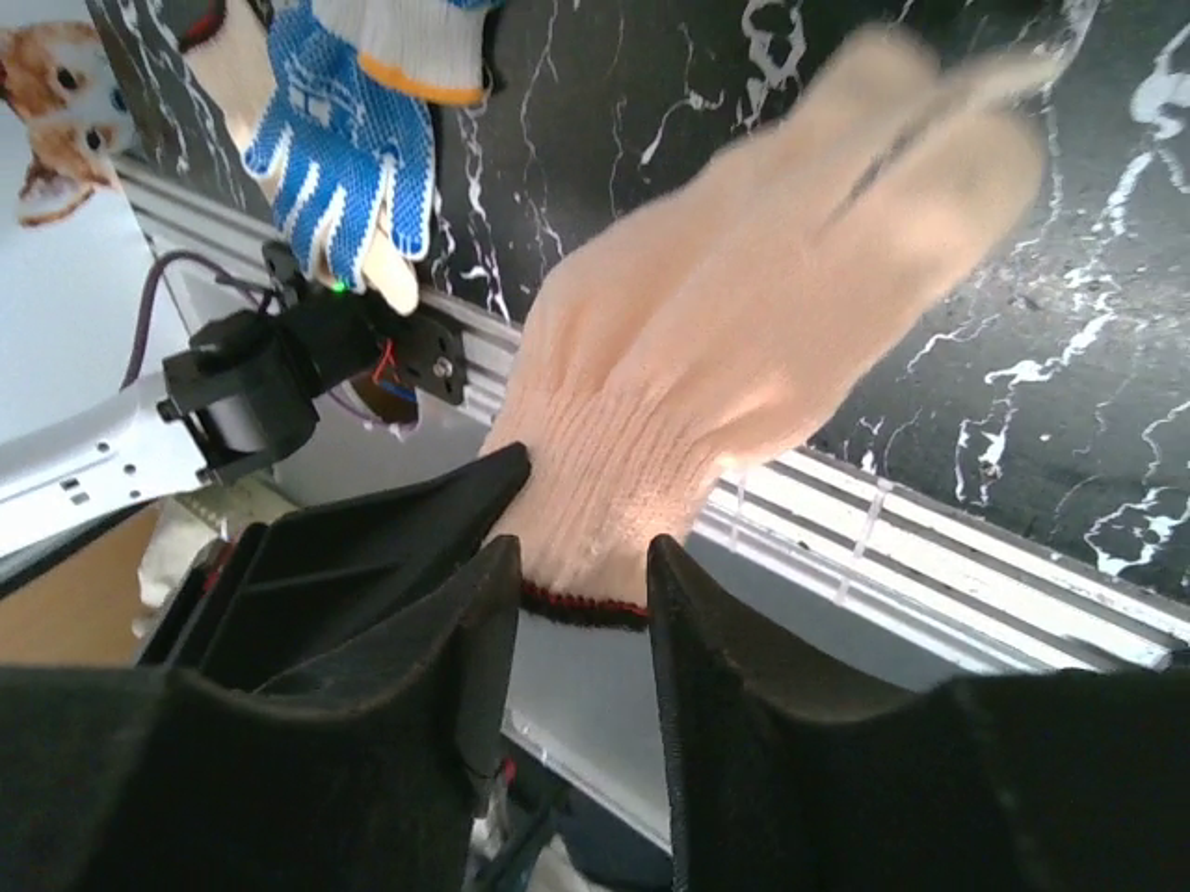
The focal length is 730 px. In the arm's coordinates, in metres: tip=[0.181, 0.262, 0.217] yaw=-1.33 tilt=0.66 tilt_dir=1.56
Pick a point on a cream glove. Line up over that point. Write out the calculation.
Cream glove: at (700, 335)
Where the gripper would land: (656, 480)
Error right in the picture ≈ -0.008 m (measured in the arm's xy plane; from this camera angle, the point appears right of the landing spot)
Error up in the picture ≈ 0.022 m
Picture right, in the arm's axes = (cos(yaw), sin(yaw)) = (cos(-1.33), sin(-1.33)) = (0.238, -0.971)
Picture up, in the arm's axes = (-sin(yaw), cos(yaw)) = (0.971, 0.238)
Move = error right · picture right + error up · picture up = -0.008 · (0.238, -0.971) + 0.022 · (0.971, 0.238) = (0.019, 0.013) m
New position = tip + move = (0.181, 0.262) + (0.019, 0.013) = (0.200, 0.275) m
Distance to move = √(0.019² + 0.013²) = 0.023 m
Already lined up (within 0.02 m)? 0.023 ≥ 0.02, so no
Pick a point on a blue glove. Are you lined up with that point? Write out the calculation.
Blue glove: at (348, 144)
Where the gripper would land: (656, 480)
Error right in the picture ≈ -0.316 m
Error up in the picture ≈ -0.028 m (measured in the arm's xy plane; from this camera angle, the point appears above the landing spot)
Picture right, in the arm's axes = (cos(yaw), sin(yaw)) = (cos(-1.33), sin(-1.33)) = (0.238, -0.971)
Picture up, in the arm's axes = (-sin(yaw), cos(yaw)) = (0.971, 0.238)
Move = error right · picture right + error up · picture up = -0.316 · (0.238, -0.971) + (-0.028) · (0.971, 0.238) = (-0.102, 0.300) m
New position = tip + move = (0.181, 0.262) + (-0.102, 0.300) = (0.079, 0.562) m
Distance to move = √((-0.102)² + 0.300²) = 0.317 m
Lined up (within 0.02 m)? 0.317 ≥ 0.02, so no
